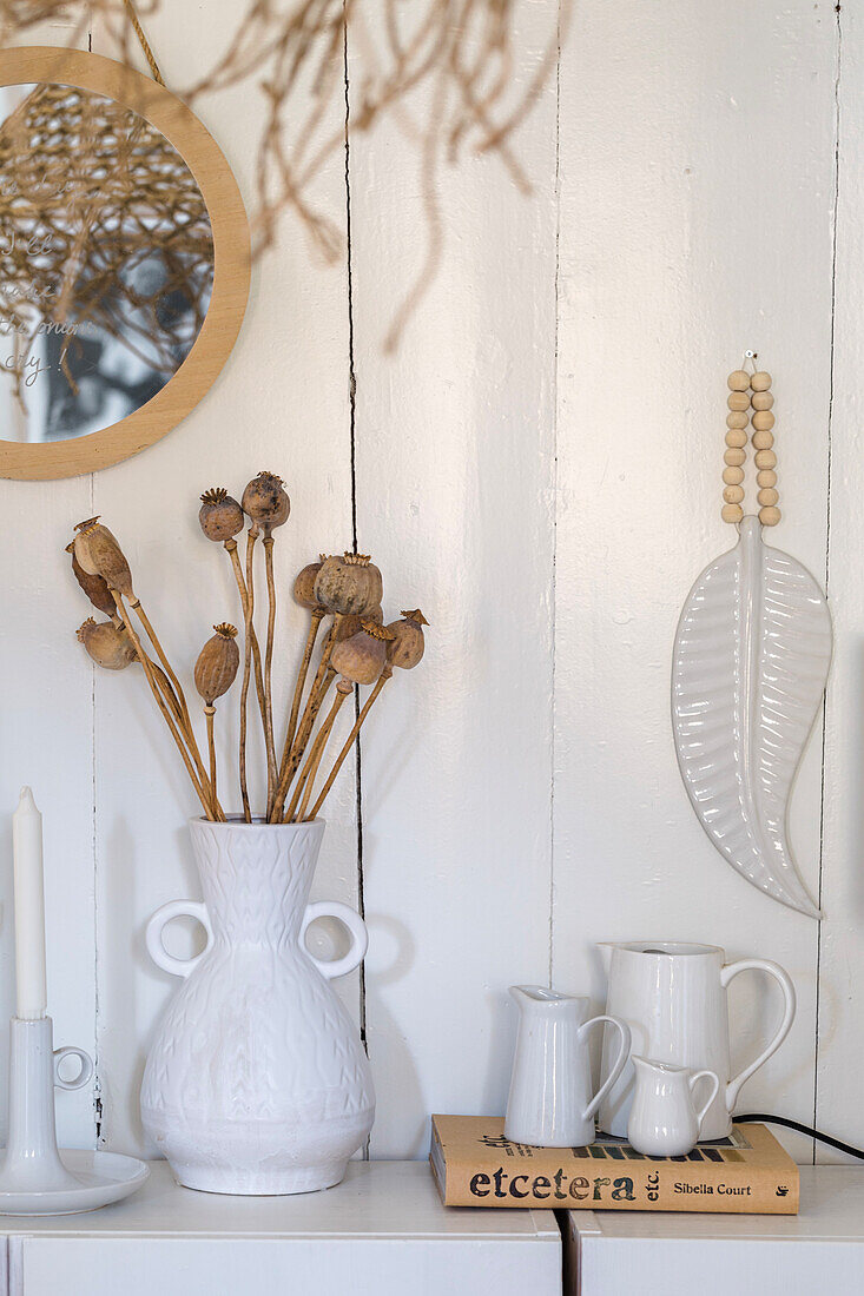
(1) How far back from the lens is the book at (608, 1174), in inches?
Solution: I'd say 50.3 inches.
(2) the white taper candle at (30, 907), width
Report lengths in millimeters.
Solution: Around 17 millimeters, I'd say.
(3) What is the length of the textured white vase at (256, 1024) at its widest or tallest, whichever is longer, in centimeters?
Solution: 24.1 centimeters or so.
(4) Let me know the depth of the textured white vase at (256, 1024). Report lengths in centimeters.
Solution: About 130.9 centimeters from the camera.
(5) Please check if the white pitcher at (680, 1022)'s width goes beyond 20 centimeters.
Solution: no
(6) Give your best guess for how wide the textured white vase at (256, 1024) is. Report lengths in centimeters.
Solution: Probably around 12.7 centimeters.
